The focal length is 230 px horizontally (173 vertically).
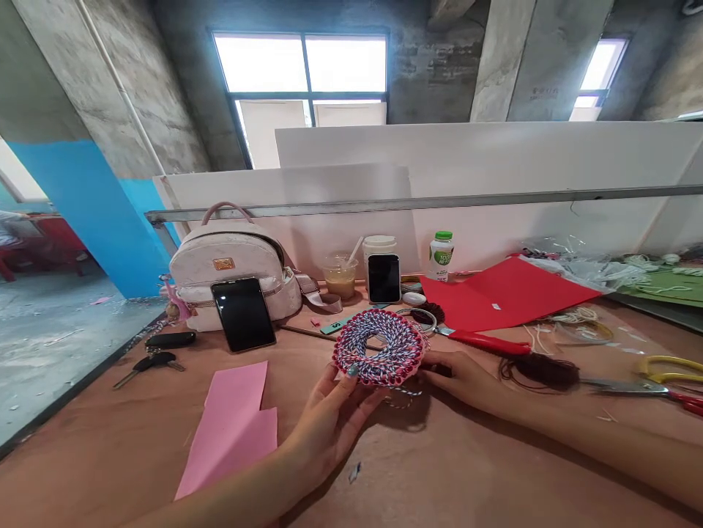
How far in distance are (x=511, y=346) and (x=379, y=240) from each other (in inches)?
14.10

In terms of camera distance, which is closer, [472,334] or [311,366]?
[311,366]

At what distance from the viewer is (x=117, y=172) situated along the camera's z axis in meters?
1.54

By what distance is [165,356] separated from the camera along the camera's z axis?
16.28 inches

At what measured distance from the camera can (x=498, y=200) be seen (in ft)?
1.95

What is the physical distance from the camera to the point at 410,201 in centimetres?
55.0

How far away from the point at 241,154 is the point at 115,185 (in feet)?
6.91

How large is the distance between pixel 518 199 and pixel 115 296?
364.8 centimetres

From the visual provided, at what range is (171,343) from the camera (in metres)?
0.44

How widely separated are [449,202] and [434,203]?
0.134 feet

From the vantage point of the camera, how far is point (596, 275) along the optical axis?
543 millimetres

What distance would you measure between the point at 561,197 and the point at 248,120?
3631mm

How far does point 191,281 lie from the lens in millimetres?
411

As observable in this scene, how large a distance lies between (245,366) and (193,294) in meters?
0.19

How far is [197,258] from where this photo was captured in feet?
1.30

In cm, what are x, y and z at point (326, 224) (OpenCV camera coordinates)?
(-6.8, -14.0, 62.2)

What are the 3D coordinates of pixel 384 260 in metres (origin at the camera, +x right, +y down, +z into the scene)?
(0.114, -0.019, 0.785)

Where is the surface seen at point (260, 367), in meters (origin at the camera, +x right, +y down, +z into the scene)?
(-0.146, 0.222, 0.377)

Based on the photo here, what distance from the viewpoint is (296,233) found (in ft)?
2.07
